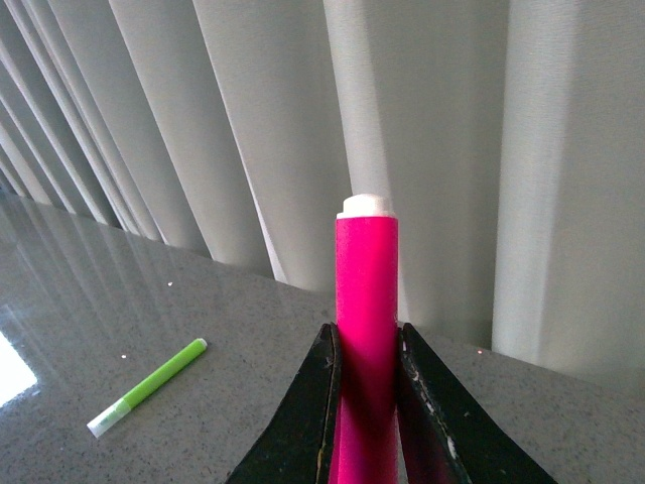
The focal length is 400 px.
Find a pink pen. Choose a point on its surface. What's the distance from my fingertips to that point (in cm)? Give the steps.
Where the fingertips would meet: pixel (354, 337), depth ≈ 10.0 cm
Pink pen: pixel (364, 459), depth ≈ 8.9 cm
Ahead = object depth - fingertip depth = 8.9 - 10.0 = -1.1 cm
Right of the fingertips ≈ 0.1 cm
Down from the fingertips ≈ 2.5 cm
Total distance = √(ahead² + right² + down²) = √((-1.1)² + 0.1² + 2.5²) = 2.7 cm
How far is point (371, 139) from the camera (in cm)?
32.4
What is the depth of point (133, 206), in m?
0.709
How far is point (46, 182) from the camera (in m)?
1.034
